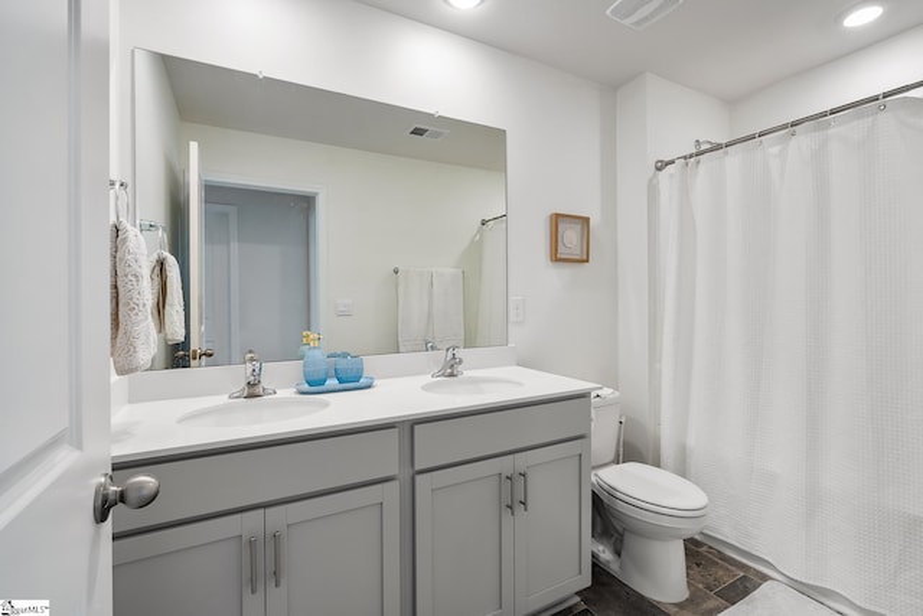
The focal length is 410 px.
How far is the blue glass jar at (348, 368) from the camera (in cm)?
157.7
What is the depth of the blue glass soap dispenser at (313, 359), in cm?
152.2
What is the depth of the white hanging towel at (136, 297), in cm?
97.3
